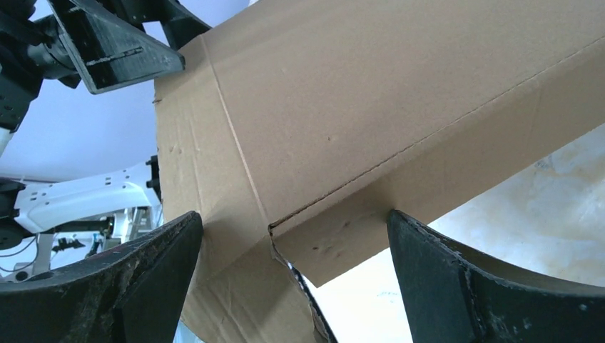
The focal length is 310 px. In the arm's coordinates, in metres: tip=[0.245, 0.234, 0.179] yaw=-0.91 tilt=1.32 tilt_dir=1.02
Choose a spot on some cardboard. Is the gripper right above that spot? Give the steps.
Cardboard: pixel (349, 108)
Going straight down, the gripper lands at: (294, 216)
Gap right in the picture ≈ 0.027 m
Gap up in the picture ≈ 0.050 m
Picture right, in the arm's axes = (cos(yaw), sin(yaw)) = (cos(-0.91), sin(-0.91)) = (0.614, -0.790)
Picture up, in the arm's axes = (-sin(yaw), cos(yaw)) = (0.790, 0.614)
Move = gap right * picture right + gap up * picture up = 0.027 * (0.614, -0.790) + 0.050 * (0.790, 0.614) = (0.056, 0.009) m
Goal = tip + move = (0.245, 0.234) + (0.056, 0.009) = (0.301, 0.243) m
Length of the move = sqrt(0.056^2 + 0.009^2) = 0.057 m
Lined up (within 0.02 m)? 0.057 >= 0.02, so no
